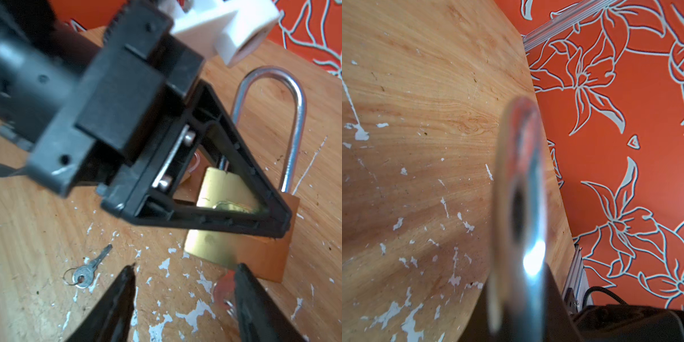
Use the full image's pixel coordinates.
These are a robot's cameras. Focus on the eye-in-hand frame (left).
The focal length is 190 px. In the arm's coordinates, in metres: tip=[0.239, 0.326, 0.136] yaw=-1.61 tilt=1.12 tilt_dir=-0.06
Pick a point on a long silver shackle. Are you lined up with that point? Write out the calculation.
Long silver shackle: at (299, 117)
Where the gripper would land, going straight down: (176, 297)
Offset right in the image ≈ 0.073 m
Offset up in the image ≈ 0.078 m
Image right, in the arm's axes = (cos(yaw), sin(yaw)) = (cos(-1.61), sin(-1.61)) = (-0.039, -0.999)
Image up, in the arm's axes = (-sin(yaw), cos(yaw)) = (0.999, -0.039)
Move = offset right × image right + offset up × image up = 0.073 × (-0.039, -0.999) + 0.078 × (0.999, -0.039) = (0.075, -0.076) m
New position = tip + move = (0.239, 0.326) + (0.075, -0.076) = (0.314, 0.250) m
Distance to move = √(0.075² + (-0.076)²) = 0.107 m
Lined up (within 0.02 m)? 0.107 ≥ 0.02, so no
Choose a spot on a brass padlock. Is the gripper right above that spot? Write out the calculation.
Brass padlock: at (213, 248)
Where the gripper would land, going straight down: (176, 297)
Offset right in the image ≈ 0.016 m
Offset up in the image ≈ 0.011 m
Image right, in the arm's axes = (cos(yaw), sin(yaw)) = (cos(-1.61), sin(-1.61)) = (-0.039, -0.999)
Image up, in the arm's axes = (-sin(yaw), cos(yaw)) = (0.999, -0.039)
Move = offset right × image right + offset up × image up = 0.016 × (-0.039, -0.999) + 0.011 × (0.999, -0.039) = (0.010, -0.016) m
New position = tip + move = (0.239, 0.326) + (0.010, -0.016) = (0.249, 0.310) m
Distance to move = √(0.010² + (-0.016)²) = 0.019 m
Lined up (within 0.02 m)? 0.019 < 0.02, so yes
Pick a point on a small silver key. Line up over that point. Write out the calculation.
Small silver key: at (87, 270)
Where the gripper would land, going straight down: (176, 297)
Offset right in the image ≈ -0.092 m
Offset up in the image ≈ 0.022 m
Image right, in the arm's axes = (cos(yaw), sin(yaw)) = (cos(-1.61), sin(-1.61)) = (-0.039, -0.999)
Image up, in the arm's axes = (-sin(yaw), cos(yaw)) = (0.999, -0.039)
Move = offset right × image right + offset up × image up = -0.092 × (-0.039, -0.999) + 0.022 × (0.999, -0.039) = (0.026, 0.091) m
New position = tip + move = (0.239, 0.326) + (0.026, 0.091) = (0.265, 0.417) m
Distance to move = √(0.026² + 0.091²) = 0.095 m
Lined up before the move (within 0.02 m)? 0.095 ≥ 0.02, so no
